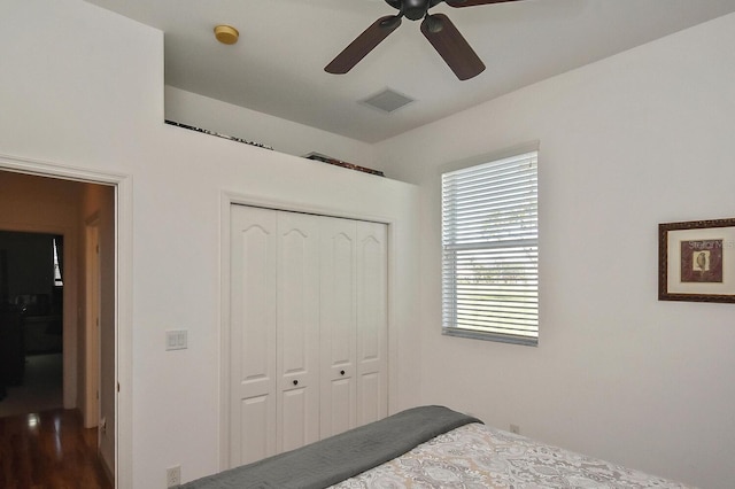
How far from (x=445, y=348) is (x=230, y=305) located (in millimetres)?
1778

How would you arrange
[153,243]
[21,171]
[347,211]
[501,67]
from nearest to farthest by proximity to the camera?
[21,171]
[153,243]
[501,67]
[347,211]

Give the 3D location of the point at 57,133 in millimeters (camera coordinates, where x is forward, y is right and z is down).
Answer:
(1862, -1435, -514)

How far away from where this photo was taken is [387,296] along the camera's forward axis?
345 centimetres

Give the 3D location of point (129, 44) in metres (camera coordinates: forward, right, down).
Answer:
(2.09, -1.24, -1.04)

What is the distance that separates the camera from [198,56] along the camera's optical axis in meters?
2.46

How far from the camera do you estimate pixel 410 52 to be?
2.39 metres

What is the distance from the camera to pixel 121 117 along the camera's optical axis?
2.05 meters

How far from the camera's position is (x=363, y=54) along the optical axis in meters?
1.79

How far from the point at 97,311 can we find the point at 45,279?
2.07m

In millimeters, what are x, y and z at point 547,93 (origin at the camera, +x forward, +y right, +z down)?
(2760, 1235, -1038)

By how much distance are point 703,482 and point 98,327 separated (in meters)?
4.57

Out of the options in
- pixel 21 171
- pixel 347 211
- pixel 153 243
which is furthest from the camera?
pixel 347 211

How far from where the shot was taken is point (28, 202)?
4172 millimetres

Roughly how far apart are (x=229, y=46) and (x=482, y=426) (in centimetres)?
252

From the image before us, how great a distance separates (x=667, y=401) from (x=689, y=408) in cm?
9

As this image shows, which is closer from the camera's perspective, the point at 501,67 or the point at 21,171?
the point at 21,171

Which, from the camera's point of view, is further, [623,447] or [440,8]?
[623,447]

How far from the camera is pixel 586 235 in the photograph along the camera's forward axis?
2553 millimetres

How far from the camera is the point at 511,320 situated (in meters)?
2.89

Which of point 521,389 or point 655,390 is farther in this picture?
point 521,389

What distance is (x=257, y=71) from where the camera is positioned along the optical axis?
263cm

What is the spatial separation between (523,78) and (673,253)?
1435mm
